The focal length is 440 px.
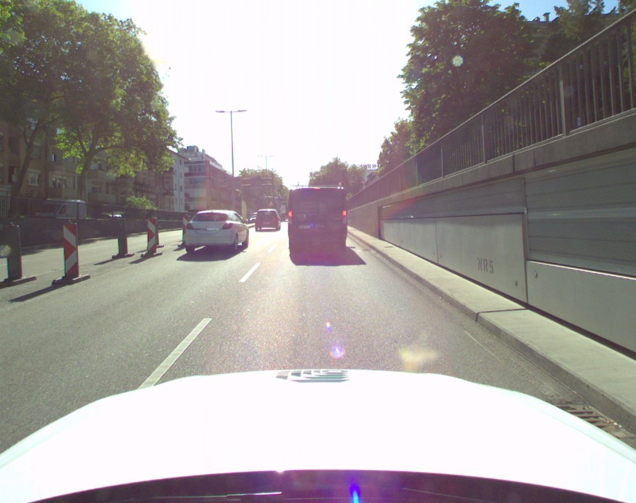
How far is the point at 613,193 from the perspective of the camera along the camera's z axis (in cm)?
408

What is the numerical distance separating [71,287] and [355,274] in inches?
228

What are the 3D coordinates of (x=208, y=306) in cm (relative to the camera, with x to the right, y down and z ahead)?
(-171, 82, 699)

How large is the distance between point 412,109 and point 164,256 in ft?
70.6

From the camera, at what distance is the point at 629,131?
3.60 metres

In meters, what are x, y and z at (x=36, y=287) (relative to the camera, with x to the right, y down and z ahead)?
(-5.49, 0.68, 8.60)

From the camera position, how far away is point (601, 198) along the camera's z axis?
4.25 meters

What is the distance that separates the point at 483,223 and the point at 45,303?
7.16 metres

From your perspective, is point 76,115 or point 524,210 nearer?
point 524,210

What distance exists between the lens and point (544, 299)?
17.6ft

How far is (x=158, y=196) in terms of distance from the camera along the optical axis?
7628 cm

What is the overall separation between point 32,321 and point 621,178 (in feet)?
23.1

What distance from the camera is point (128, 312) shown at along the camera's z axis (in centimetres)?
647

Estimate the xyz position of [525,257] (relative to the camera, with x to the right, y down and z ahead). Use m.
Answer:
(2.67, 0.05, 5.81)

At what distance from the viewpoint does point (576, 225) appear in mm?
4677

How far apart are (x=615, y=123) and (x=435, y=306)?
356 centimetres

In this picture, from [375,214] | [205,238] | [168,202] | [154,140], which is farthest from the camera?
[168,202]

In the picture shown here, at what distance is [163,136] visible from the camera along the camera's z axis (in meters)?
45.1

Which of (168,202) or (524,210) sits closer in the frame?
(524,210)

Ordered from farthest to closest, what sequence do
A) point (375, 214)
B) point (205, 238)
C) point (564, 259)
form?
point (375, 214) → point (205, 238) → point (564, 259)

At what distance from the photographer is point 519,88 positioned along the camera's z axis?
6.01m

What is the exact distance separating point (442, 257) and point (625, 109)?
553 centimetres

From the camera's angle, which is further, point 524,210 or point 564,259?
point 524,210
